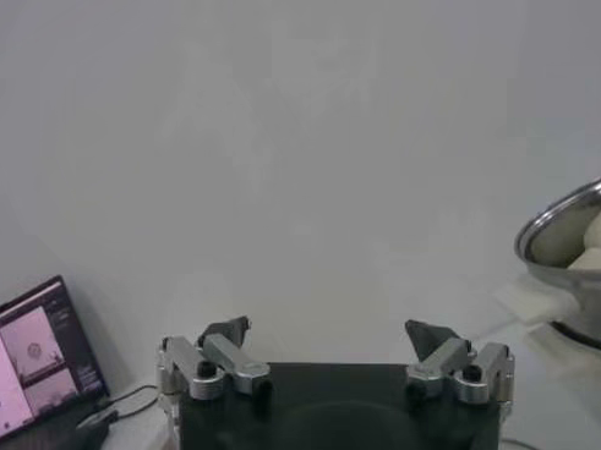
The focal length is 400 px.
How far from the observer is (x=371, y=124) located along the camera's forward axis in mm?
677

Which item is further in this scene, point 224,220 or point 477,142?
point 224,220

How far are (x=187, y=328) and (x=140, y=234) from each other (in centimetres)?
20.5

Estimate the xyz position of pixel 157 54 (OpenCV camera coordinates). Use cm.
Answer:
(-25.6, -30.5, 72.7)

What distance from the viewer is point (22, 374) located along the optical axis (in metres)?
0.816

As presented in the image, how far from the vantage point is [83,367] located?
0.792m

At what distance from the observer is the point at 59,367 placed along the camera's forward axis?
2.627ft

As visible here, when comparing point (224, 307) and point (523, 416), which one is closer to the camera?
point (523, 416)

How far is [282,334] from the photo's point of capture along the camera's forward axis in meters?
0.760

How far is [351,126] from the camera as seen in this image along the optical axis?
0.684m

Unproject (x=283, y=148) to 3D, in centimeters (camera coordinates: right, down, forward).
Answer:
(-3.0, -13.4, 71.0)

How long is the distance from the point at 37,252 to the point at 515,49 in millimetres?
956

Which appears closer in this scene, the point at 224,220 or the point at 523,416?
the point at 523,416

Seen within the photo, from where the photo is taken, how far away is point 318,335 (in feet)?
2.455

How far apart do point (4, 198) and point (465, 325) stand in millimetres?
928

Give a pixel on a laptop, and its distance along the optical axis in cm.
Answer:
[11, 367], 82.1 cm

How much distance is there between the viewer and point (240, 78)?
0.706m

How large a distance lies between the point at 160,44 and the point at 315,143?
32.9 centimetres
